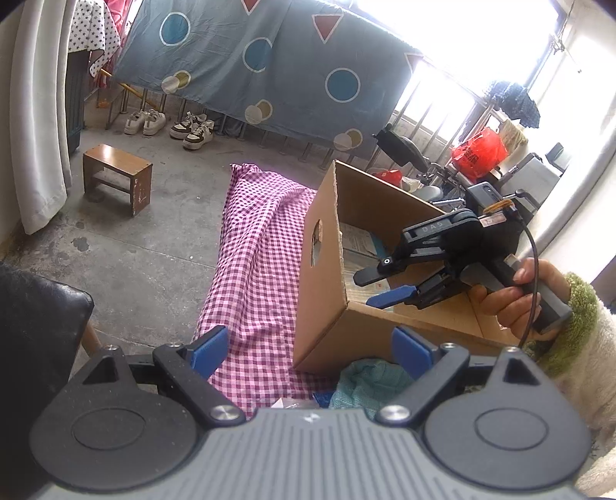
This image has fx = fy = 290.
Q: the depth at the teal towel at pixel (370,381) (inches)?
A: 9.6 inches
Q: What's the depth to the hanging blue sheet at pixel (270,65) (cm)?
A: 135.0 centimeters
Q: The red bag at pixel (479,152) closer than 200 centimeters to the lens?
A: yes
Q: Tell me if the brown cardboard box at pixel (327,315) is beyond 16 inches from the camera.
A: no
